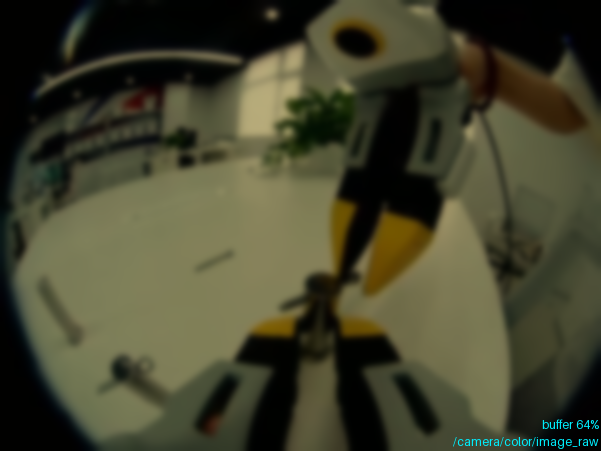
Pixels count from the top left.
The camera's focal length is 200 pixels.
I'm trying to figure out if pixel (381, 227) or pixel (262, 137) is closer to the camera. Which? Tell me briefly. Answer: Of pixel (381, 227) and pixel (262, 137), the shallower in depth is pixel (381, 227).
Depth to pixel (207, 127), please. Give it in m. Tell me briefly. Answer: The depth of pixel (207, 127) is 4.285 metres.
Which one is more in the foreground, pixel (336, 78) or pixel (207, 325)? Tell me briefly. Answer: Of pixel (336, 78) and pixel (207, 325), nearest the camera position is pixel (207, 325).
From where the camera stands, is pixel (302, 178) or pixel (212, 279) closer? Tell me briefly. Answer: From the camera's viewpoint, the closer of pixel (302, 178) and pixel (212, 279) is pixel (212, 279).
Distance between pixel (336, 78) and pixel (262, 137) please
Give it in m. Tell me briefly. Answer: Straight-line distance, pixel (336, 78) to pixel (262, 137): 1.744 metres.
